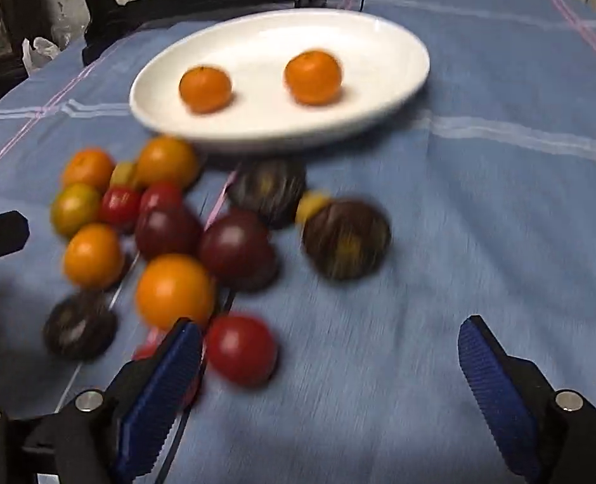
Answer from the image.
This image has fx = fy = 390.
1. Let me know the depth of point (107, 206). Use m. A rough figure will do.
0.22m
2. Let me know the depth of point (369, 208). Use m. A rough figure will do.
0.17m
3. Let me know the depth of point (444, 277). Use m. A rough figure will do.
0.18m
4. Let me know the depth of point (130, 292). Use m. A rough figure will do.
0.20m
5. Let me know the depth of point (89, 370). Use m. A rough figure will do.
0.17m
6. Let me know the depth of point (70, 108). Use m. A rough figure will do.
0.37m
